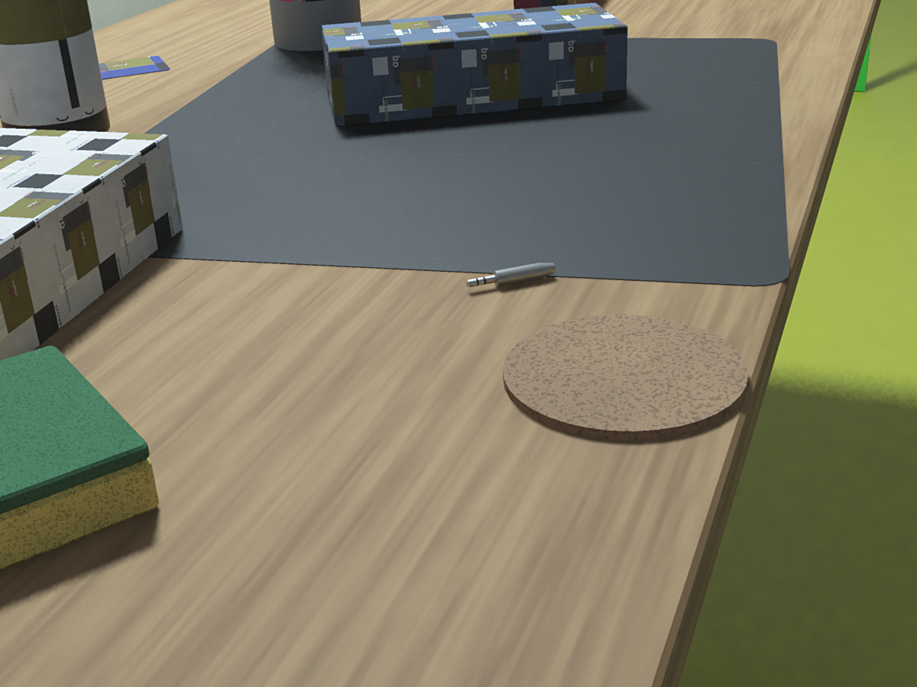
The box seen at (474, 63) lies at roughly 30.9 in from the camera.
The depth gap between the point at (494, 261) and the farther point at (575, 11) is 10.2 in.
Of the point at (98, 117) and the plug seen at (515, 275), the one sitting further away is the point at (98, 117).
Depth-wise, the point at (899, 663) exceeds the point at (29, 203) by 29.6 in.
